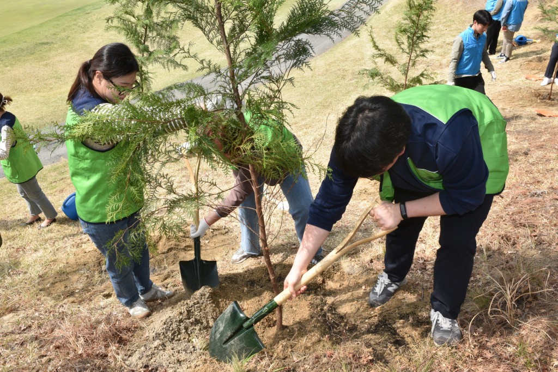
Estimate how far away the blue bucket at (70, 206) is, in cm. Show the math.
Edge pixels: (72, 192), (75, 220)
Physical size ≈ 35.3 cm
Size in pixels = √((75 − 72)² + (220 − 192)²) = 28 px
Focal length ≈ 400 px
Distance from the camera = focal length × physical size ÷ size in pixels = 400 × 35.3 ÷ 28 = 504.3 cm
